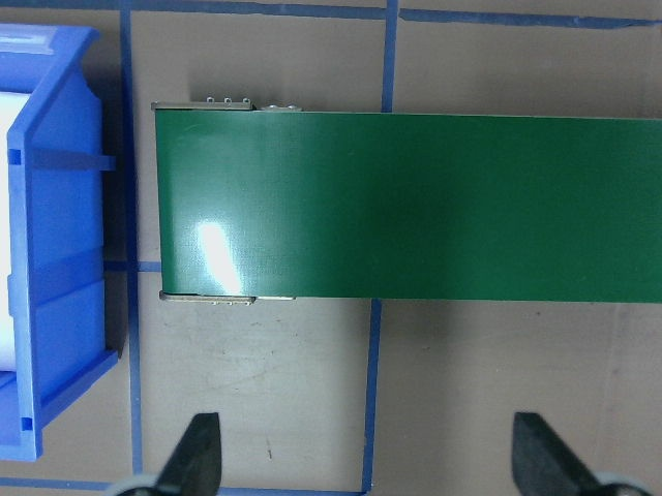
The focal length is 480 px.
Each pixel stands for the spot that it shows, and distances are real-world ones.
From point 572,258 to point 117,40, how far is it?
44.1 centimetres

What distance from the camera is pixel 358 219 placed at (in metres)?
0.390

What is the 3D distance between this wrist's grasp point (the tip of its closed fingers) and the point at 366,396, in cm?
34.0

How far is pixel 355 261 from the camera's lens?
395mm

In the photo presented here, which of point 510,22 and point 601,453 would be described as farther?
point 601,453

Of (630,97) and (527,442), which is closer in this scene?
(527,442)

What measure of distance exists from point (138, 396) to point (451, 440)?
0.324 meters

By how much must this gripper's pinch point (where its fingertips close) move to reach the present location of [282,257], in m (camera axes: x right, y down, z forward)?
(-0.054, -0.051, 0.234)

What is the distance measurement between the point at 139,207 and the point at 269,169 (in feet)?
0.509

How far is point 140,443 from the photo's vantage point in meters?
0.496

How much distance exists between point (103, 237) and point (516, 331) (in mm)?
414

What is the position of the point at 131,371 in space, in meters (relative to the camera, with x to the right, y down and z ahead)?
(-0.204, 0.123, 0.484)

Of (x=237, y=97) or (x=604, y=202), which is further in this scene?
(x=237, y=97)

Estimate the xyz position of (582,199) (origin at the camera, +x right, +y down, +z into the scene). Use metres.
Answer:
(0.201, -0.040, 0.387)

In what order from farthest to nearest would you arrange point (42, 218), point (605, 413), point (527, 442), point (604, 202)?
point (605, 413) → point (604, 202) → point (42, 218) → point (527, 442)

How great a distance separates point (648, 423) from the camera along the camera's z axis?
1.615ft

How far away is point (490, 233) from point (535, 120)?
0.309ft

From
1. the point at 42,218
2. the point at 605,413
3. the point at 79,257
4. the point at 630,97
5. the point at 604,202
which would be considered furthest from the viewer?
the point at 605,413

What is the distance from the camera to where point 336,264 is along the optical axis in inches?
15.55

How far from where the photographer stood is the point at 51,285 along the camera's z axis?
37.2 centimetres

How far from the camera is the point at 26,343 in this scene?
33.8cm

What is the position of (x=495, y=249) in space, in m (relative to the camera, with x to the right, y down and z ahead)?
(0.133, 0.000, 0.393)

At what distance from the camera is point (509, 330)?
18.76 inches

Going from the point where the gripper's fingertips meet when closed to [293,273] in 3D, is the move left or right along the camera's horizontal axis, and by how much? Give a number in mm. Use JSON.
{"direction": "left", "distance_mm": 46}

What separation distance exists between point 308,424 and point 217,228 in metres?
0.231

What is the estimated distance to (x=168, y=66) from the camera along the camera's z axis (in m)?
0.438

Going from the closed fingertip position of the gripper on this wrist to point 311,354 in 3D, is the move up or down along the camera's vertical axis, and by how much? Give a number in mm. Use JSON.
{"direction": "down", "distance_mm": 48}
